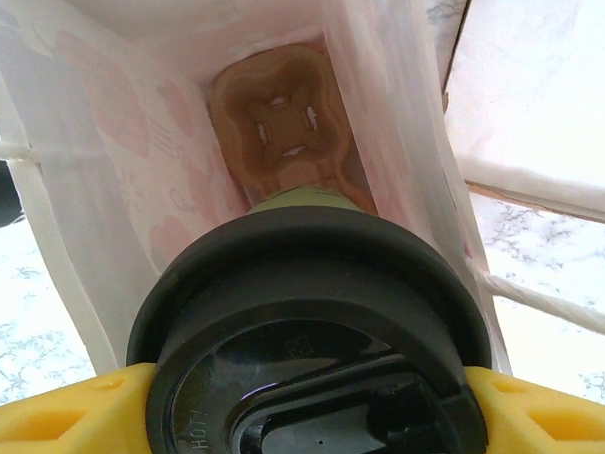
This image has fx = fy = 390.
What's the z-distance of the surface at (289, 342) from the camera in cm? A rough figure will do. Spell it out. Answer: seven centimetres
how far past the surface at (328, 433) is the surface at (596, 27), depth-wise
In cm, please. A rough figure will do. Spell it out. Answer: twenty-two centimetres
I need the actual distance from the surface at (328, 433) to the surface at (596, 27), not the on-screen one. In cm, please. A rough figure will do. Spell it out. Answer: thirty-six centimetres
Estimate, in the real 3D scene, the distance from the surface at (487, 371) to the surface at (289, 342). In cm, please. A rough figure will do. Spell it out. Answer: four centimetres
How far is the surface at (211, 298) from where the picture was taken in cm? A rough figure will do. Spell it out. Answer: eight centimetres
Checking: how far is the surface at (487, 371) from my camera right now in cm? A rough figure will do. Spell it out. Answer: eight centimetres
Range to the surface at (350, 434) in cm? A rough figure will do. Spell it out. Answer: eight centimetres
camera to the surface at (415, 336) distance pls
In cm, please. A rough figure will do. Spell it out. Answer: seven centimetres
